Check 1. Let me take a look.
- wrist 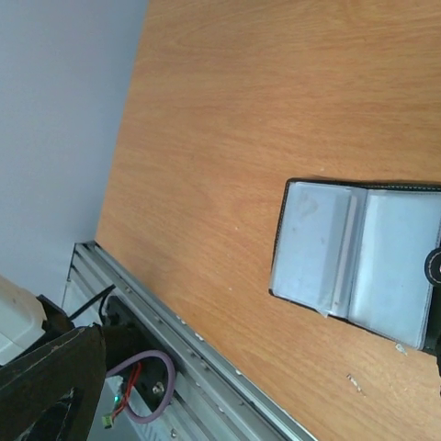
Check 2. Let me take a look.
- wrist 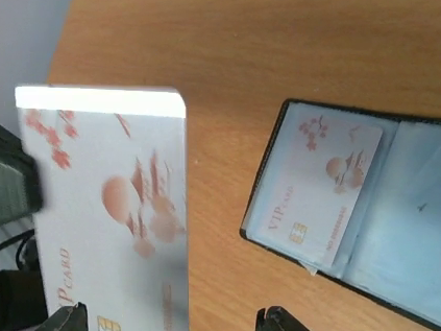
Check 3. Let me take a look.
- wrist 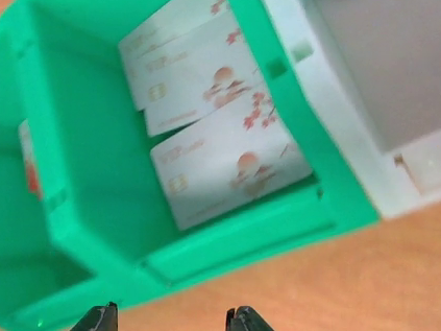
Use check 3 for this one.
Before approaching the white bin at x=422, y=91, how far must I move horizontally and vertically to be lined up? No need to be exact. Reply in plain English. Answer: Pointing the fingers straight at the white bin at x=422, y=91 calls for a shift of 110mm right and 30mm up.
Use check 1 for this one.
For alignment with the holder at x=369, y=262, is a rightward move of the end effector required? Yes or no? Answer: Yes
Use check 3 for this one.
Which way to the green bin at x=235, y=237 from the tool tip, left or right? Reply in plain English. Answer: The side of the gripper that the green bin at x=235, y=237 is on is the right.
